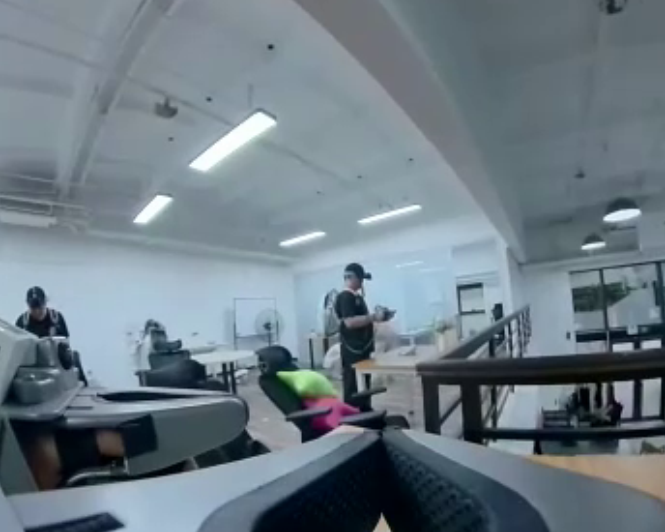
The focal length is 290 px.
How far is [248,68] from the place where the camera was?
2.73 m

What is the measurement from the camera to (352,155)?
179.54 inches

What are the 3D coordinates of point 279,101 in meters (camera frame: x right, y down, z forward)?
(-0.670, -1.931, 3.283)

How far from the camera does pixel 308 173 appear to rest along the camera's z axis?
5114 millimetres

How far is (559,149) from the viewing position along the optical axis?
3586 millimetres

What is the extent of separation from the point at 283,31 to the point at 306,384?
2862mm

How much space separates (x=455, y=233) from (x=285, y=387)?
476.2 centimetres

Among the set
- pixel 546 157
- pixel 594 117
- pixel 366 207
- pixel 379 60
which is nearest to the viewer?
pixel 379 60

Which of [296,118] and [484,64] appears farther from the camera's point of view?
[296,118]

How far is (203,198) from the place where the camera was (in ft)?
18.64

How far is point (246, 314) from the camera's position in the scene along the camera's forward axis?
667.8 centimetres

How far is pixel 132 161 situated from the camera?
4107 mm

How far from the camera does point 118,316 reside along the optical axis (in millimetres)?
4776

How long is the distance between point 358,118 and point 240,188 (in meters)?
2.81

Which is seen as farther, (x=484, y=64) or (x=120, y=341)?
(x=120, y=341)

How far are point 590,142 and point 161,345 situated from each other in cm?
662.1

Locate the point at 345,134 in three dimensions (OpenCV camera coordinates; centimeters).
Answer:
(13.7, -186.0, 399.7)

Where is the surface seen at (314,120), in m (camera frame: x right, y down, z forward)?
(-0.280, -1.890, 3.686)

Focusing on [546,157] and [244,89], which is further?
[546,157]

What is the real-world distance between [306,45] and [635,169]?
5861 millimetres

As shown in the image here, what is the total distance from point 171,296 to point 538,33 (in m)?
6.79

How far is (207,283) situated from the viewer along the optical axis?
245.06 inches

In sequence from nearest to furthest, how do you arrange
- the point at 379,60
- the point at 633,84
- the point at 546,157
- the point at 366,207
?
the point at 379,60, the point at 633,84, the point at 546,157, the point at 366,207
